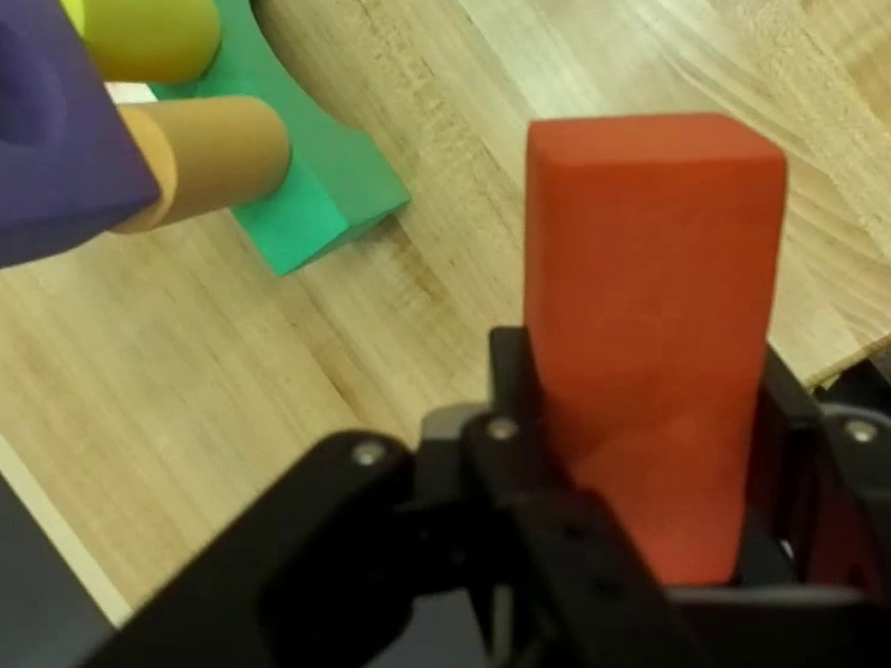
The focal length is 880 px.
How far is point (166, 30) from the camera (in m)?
0.288
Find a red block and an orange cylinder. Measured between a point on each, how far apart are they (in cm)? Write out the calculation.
Red block: at (650, 265), depth ≈ 13.6 cm
Orange cylinder: at (223, 152), depth ≈ 27.7 cm
Gap in the image plane ≈ 11.3 cm
Depth gap = 27.7 - 13.6 = 14.1 cm
Distance = √(gap in the image plane² + depth gap²) = √(11.3² + 14.1²) = 18.1 cm
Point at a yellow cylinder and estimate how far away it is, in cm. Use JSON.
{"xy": [151, 22], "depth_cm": 27.9}
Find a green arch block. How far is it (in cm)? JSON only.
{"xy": [320, 145], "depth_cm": 34.0}
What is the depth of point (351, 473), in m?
0.112
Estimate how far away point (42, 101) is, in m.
0.225
